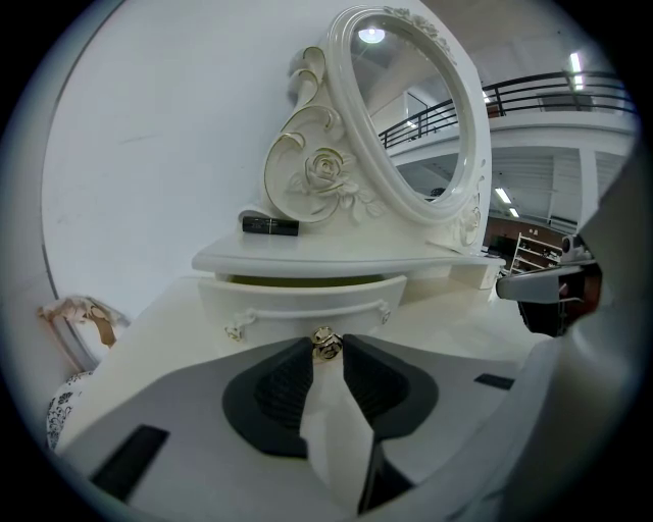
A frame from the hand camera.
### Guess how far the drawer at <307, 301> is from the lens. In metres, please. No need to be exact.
0.11 metres

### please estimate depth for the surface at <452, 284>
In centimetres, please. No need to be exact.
34 centimetres

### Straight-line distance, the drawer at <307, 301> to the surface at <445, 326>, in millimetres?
220 millimetres

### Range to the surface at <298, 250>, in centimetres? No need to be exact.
13 centimetres

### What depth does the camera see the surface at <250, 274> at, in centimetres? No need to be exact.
9 centimetres

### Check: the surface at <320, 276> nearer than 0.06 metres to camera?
no

